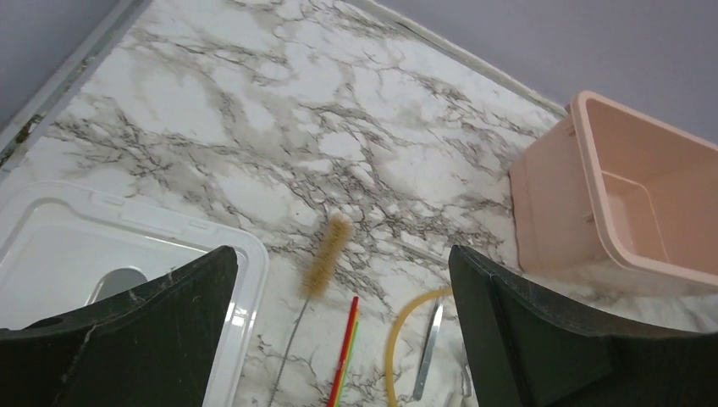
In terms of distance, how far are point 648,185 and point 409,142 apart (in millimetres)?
404

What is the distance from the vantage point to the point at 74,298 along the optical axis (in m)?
0.28

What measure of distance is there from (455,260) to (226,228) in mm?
261

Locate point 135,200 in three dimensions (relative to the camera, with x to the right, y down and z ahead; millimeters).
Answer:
(-206, -7, 329)

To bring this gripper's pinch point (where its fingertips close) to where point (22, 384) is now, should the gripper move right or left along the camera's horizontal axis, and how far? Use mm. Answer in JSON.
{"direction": "left", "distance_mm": 43}

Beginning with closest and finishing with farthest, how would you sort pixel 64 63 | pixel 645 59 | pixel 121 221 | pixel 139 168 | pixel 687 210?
pixel 121 221
pixel 139 168
pixel 64 63
pixel 687 210
pixel 645 59

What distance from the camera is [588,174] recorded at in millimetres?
377

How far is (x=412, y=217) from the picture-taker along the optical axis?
446mm

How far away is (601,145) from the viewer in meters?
0.50

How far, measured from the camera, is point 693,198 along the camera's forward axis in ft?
1.72

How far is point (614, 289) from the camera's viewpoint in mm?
506

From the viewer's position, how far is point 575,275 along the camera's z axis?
1.483 ft

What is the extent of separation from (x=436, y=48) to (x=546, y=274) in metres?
0.38

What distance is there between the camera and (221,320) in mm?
131

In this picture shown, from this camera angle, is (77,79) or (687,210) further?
(687,210)

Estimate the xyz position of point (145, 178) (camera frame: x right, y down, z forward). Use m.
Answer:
(-0.207, -0.028, 0.347)

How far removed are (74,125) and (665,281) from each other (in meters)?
0.63

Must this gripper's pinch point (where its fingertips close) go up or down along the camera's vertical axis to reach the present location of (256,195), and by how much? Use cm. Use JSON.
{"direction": "up", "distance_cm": 3.2}

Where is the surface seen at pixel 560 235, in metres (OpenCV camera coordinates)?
(0.223, 0.031, 0.411)

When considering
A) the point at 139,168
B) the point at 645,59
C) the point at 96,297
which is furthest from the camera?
the point at 645,59

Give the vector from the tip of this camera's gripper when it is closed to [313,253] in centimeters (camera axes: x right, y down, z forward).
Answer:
(-4.4, 2.8, 23.3)

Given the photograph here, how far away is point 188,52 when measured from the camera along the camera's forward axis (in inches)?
16.34

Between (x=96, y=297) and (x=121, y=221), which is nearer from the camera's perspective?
(x=96, y=297)

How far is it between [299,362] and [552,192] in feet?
1.12

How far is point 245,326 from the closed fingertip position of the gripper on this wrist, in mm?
214

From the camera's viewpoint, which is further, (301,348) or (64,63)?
(64,63)

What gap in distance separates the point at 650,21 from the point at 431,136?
36.1 cm
